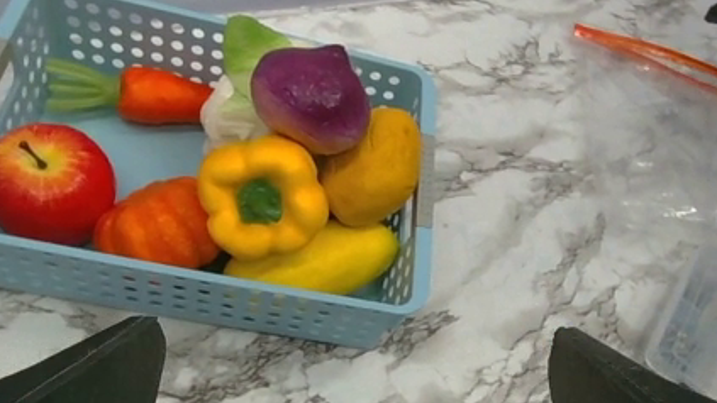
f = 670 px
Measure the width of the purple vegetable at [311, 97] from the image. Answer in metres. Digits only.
0.07
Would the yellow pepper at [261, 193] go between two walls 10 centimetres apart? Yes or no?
Yes.
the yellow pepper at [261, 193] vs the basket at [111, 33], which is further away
basket
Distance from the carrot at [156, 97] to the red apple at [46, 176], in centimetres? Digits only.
12
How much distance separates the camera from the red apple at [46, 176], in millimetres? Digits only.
398
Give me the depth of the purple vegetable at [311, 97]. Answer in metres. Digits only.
0.37
